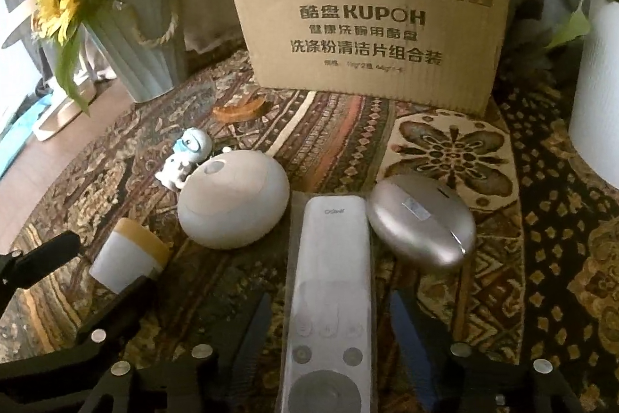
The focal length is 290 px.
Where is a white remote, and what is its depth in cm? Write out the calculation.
Pixel: (325, 333)
Edges: (288, 327), (371, 333)
Size in pixels = √((371 − 288)² + (333 − 327)²) = 83 px
Real size ≈ 3.5 cm
Depth = focal length × real size ÷ size in pixels = 290 × 3.5 ÷ 83 = 12.2 cm
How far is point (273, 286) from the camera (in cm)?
14.3
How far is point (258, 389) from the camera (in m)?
0.111
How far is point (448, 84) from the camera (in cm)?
20.9
